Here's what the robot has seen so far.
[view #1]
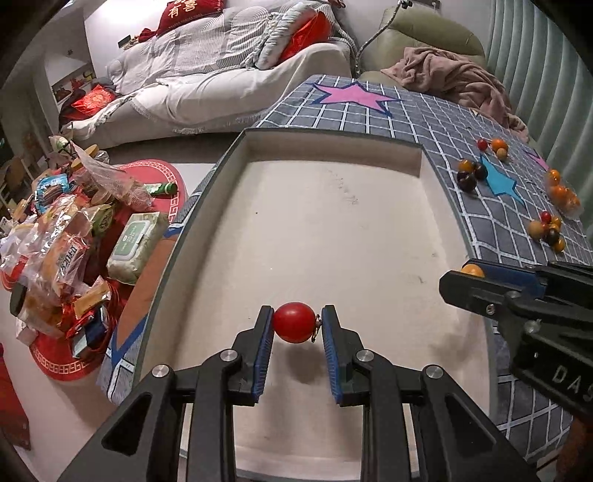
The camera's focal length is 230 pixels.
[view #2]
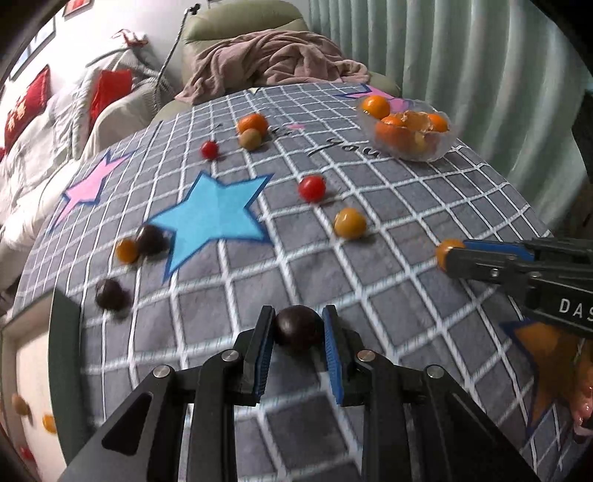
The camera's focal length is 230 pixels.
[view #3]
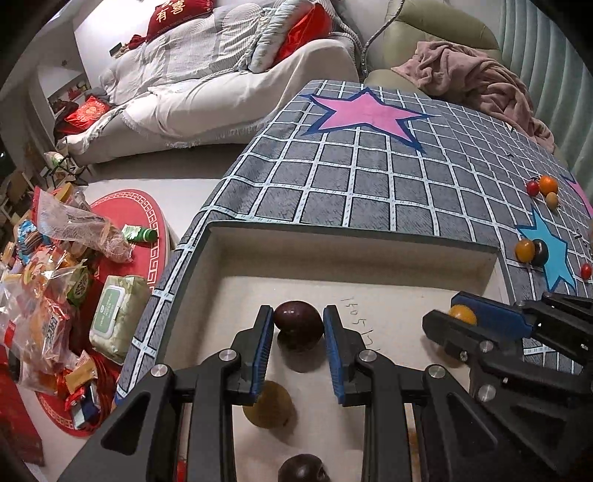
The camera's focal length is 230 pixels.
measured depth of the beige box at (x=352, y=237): 135 mm
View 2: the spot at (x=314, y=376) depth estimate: 110 mm
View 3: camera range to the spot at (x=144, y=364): 119 mm
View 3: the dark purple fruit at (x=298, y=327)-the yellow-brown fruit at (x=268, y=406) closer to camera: The yellow-brown fruit
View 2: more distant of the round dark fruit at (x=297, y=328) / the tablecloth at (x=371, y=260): The tablecloth
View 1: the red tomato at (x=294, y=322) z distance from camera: 108 mm
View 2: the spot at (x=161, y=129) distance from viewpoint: 354 mm
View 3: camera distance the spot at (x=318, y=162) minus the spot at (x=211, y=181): -864 mm
